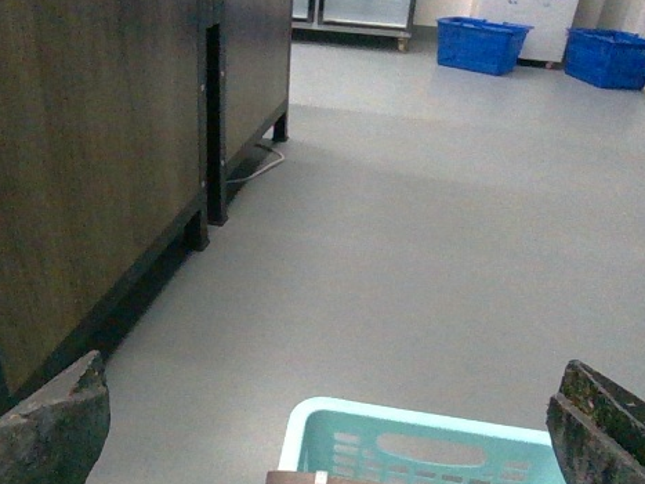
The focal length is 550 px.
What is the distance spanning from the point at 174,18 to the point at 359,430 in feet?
2.344

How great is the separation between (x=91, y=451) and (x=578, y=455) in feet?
0.262

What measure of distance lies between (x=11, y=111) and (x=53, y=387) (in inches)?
22.02

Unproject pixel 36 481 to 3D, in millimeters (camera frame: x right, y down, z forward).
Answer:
(-39, 33, 72)

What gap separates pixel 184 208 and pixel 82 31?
1.440 feet

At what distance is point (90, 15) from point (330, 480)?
60.6 centimetres

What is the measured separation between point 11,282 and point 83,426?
0.579 m

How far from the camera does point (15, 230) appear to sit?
22.60 inches

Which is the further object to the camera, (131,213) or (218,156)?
(218,156)

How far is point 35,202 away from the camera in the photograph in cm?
60.1

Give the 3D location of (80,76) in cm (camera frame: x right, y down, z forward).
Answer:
(-29.7, -20.3, 66.0)

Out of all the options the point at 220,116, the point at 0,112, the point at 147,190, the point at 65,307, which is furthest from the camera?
the point at 220,116

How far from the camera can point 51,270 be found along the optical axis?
2.136ft

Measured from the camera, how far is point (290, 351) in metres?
0.901

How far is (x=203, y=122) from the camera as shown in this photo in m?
1.079

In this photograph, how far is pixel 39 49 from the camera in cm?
57.3

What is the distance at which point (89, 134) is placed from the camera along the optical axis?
2.281 feet

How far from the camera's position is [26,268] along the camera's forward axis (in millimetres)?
601

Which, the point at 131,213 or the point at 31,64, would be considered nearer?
the point at 31,64

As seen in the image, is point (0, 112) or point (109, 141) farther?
point (109, 141)

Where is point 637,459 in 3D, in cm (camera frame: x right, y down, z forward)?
(4.6, 3.2, 8.2)

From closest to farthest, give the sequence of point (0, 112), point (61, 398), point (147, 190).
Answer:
point (61, 398), point (0, 112), point (147, 190)

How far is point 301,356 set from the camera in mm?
895
